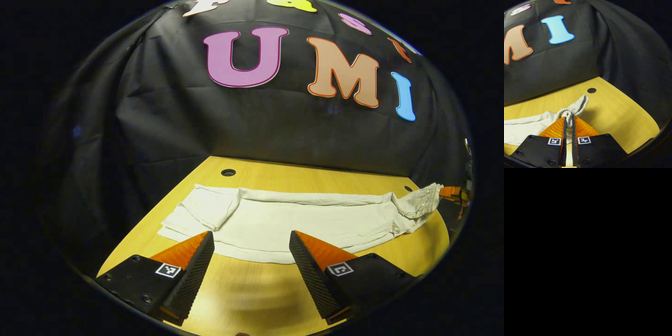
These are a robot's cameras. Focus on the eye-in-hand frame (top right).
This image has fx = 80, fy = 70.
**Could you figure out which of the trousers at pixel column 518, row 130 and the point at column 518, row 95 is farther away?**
The point at column 518, row 95

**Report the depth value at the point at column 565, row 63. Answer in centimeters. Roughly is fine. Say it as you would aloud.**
Forty-four centimetres

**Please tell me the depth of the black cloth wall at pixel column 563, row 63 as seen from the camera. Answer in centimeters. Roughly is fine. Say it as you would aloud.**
Forty-three centimetres

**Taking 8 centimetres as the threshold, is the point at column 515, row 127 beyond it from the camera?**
Yes

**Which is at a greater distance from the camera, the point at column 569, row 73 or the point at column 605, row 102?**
The point at column 569, row 73

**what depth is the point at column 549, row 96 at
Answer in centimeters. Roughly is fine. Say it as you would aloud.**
Forty-six centimetres

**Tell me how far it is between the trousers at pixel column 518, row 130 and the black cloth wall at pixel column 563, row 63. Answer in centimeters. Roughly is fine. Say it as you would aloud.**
Fifty-one centimetres

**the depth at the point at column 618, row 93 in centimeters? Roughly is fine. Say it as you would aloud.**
Forty centimetres

